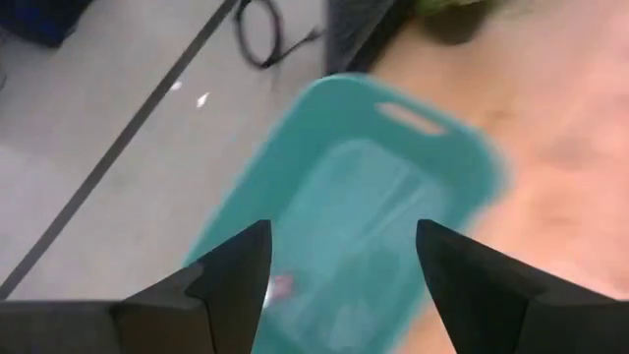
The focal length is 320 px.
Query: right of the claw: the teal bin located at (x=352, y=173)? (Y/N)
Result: Y
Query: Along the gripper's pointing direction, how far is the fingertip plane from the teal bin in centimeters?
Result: approximately 16.8 cm
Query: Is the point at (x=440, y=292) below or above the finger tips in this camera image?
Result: below
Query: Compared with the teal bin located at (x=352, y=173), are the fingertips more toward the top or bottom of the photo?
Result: bottom
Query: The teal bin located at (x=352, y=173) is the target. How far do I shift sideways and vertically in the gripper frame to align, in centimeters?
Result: 2.0 cm right, then 3.4 cm down
